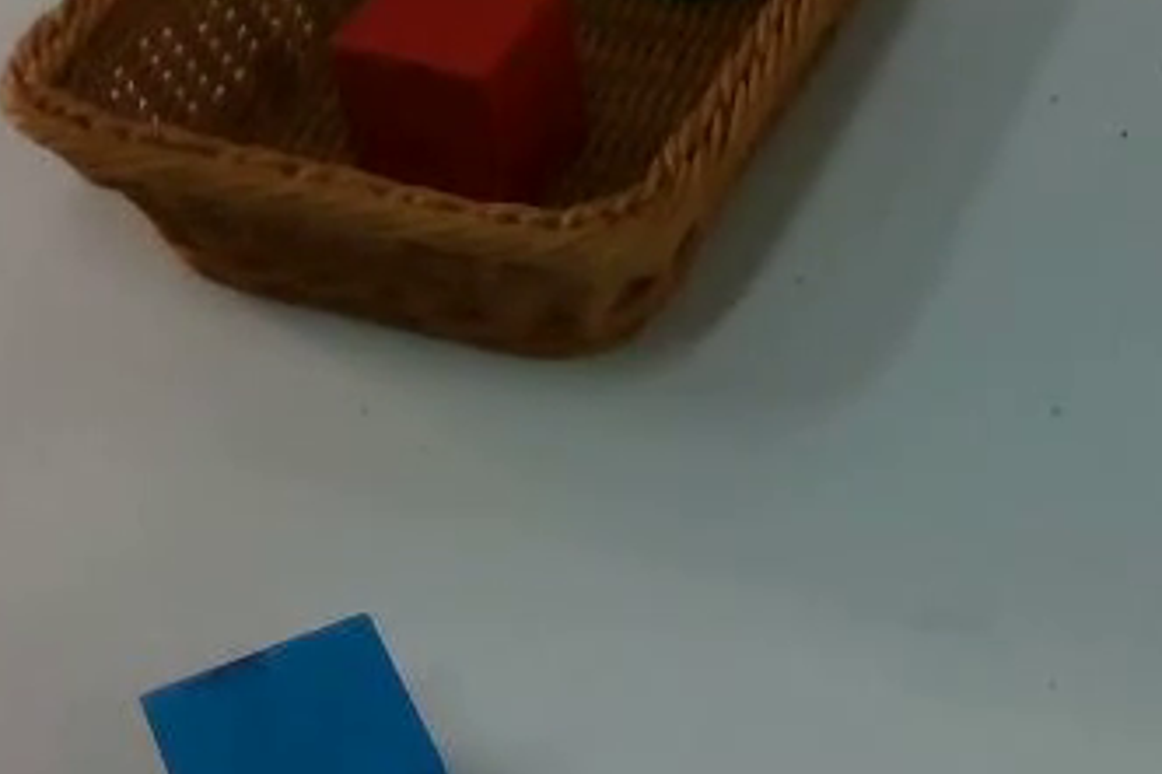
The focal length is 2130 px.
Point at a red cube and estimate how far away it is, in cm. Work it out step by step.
Location: (453, 61)
Edge pixels: (337, 77), (579, 77)
Apparent size = 579 - 337 = 242 px
Physical size ≈ 6.7 cm
Distance = focal length · physical size / apparent size = 2130 · 6.7 / 242 = 59.0 cm
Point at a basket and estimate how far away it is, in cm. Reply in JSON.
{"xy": [173, 75], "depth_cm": 61.0}
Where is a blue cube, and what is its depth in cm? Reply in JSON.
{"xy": [299, 751], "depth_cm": 43.4}
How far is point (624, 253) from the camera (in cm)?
53.1
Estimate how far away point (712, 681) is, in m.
0.51
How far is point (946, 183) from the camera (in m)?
0.63
